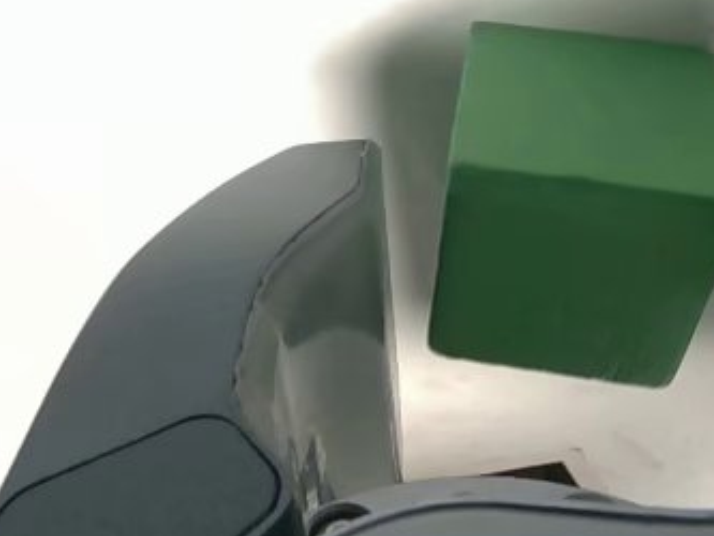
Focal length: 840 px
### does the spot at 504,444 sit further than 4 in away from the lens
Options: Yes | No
Yes

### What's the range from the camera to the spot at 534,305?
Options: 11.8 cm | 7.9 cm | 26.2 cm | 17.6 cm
11.8 cm

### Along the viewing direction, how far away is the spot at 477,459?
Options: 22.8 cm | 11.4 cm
22.8 cm

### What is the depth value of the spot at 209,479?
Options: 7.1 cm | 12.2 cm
7.1 cm

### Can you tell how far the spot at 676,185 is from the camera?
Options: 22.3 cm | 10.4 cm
10.4 cm

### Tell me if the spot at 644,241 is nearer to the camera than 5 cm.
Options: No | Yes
No

